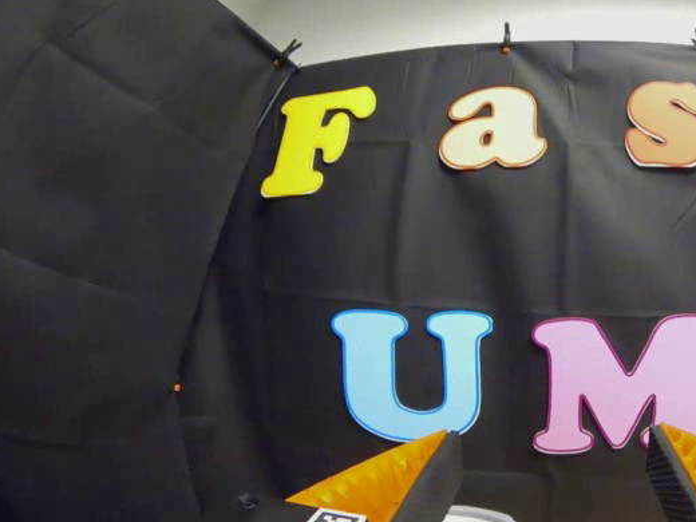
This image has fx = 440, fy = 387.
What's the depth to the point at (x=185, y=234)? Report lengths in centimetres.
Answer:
~84.0 centimetres
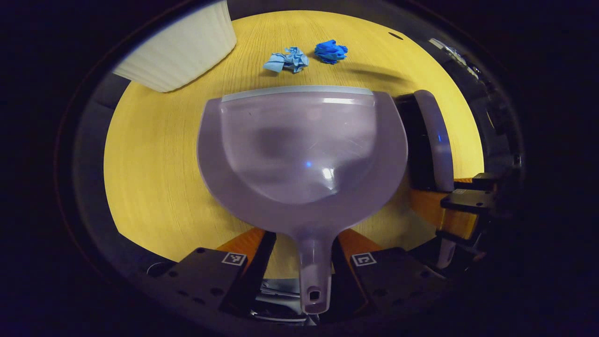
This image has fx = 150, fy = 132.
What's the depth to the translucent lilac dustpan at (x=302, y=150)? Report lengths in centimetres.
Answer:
~15.1 centimetres
